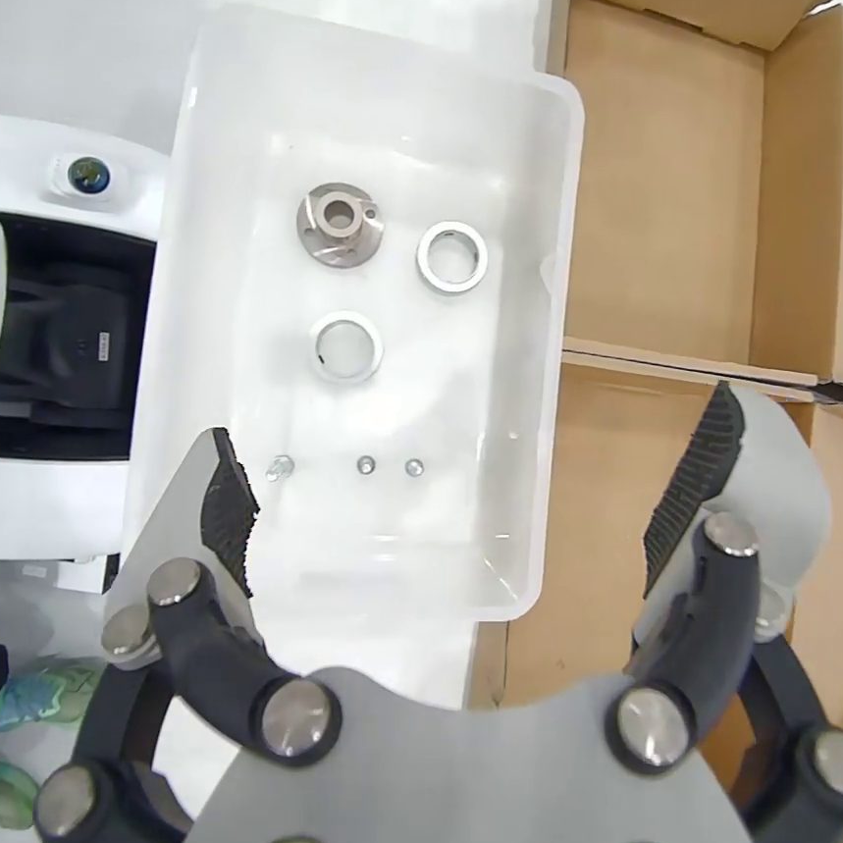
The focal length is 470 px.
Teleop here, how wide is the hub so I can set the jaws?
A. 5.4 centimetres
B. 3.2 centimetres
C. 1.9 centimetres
A
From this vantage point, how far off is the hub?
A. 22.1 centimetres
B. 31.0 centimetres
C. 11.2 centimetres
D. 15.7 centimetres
B
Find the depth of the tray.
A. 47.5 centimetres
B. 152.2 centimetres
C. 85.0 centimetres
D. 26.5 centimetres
D
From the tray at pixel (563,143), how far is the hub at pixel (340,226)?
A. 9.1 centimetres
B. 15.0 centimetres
B
